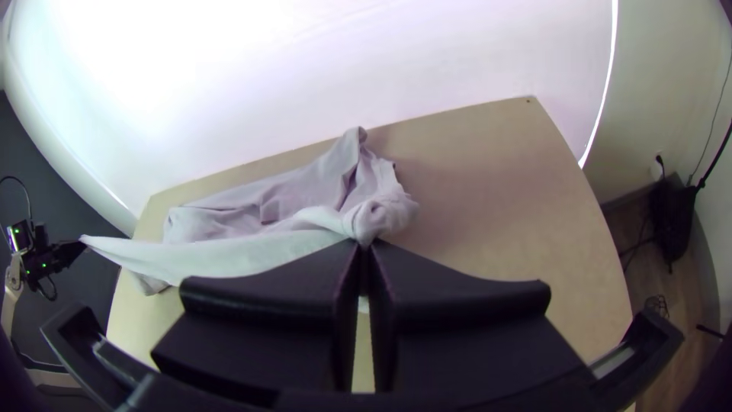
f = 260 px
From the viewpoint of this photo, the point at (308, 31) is 39 cm away.
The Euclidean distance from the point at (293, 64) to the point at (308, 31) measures 7 cm.
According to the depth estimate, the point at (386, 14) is 37 cm from the camera.
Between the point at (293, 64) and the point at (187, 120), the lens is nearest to the point at (293, 64).
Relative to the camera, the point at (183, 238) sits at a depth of 47 cm.
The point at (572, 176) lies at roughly 29 cm from the camera.
